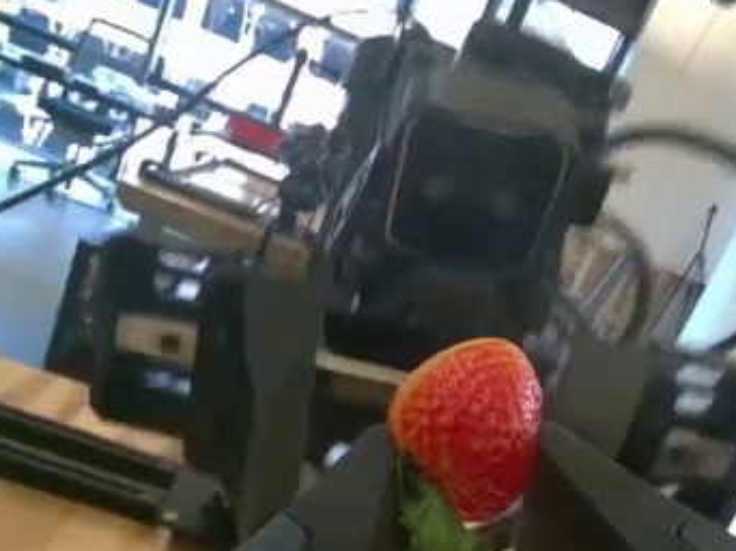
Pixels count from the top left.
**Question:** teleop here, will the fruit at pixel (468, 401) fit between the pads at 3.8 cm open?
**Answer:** yes

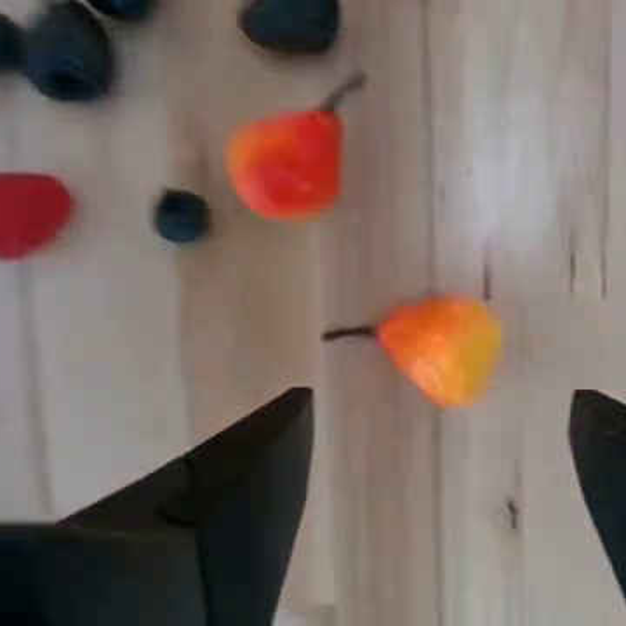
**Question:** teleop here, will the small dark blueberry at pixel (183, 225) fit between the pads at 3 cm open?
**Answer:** yes

